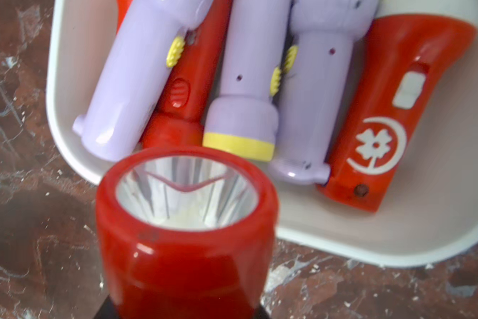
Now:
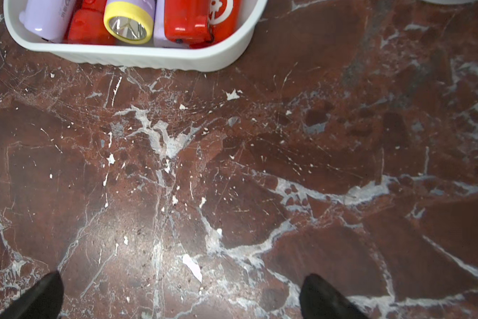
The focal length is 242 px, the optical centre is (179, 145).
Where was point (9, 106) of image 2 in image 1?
[36, 189]
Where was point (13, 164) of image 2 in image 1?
[47, 262]
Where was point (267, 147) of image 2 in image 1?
[395, 301]
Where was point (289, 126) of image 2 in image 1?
[427, 282]
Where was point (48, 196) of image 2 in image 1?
[98, 307]
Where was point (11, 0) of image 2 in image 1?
[58, 95]
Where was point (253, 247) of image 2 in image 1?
out of view
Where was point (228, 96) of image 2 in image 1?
hidden
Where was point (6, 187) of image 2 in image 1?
[40, 288]
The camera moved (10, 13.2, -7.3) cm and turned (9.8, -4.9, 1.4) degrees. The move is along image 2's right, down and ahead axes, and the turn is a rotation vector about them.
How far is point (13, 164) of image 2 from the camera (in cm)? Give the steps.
Match in image 1: (47, 262)
Lens distortion: small, but non-square pixels can throw off triangulation
Depth by eye ≈ 30.5 cm
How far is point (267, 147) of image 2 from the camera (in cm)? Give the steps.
Match in image 1: (395, 301)
Lens distortion: small, but non-square pixels can throw off triangulation
Depth by eye ≈ 21.9 cm
